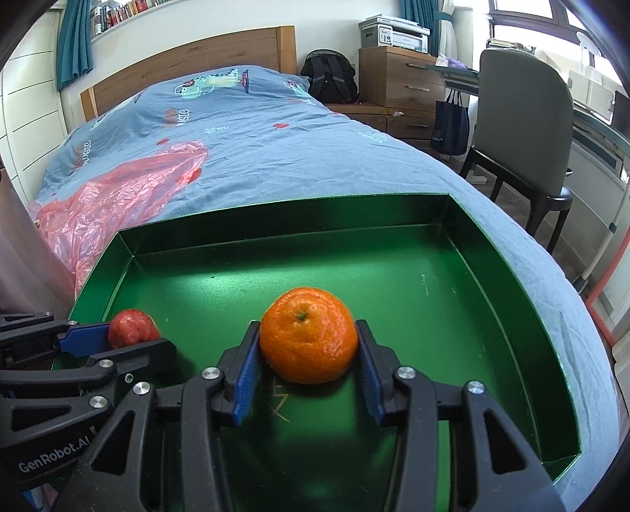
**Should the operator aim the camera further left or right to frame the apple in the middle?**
left

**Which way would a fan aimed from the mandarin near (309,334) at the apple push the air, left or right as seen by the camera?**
left

